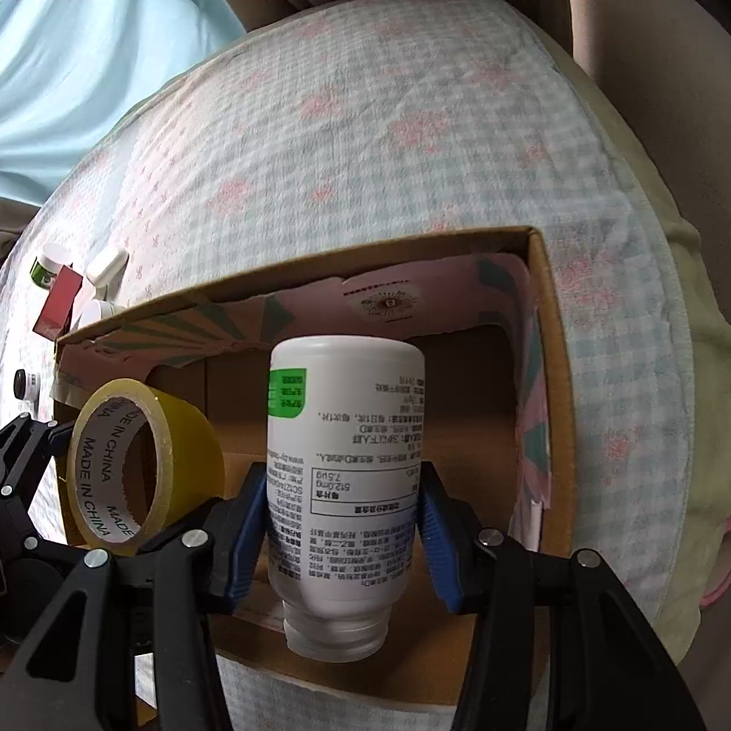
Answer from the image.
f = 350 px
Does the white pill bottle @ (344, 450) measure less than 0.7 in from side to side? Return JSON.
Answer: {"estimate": false}
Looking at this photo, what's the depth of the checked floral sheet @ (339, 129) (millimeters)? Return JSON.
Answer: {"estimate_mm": 236}
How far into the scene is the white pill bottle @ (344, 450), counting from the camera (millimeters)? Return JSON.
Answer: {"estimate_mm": 88}
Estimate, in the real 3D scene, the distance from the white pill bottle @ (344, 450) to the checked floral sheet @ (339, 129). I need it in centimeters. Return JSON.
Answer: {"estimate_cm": 27.7}
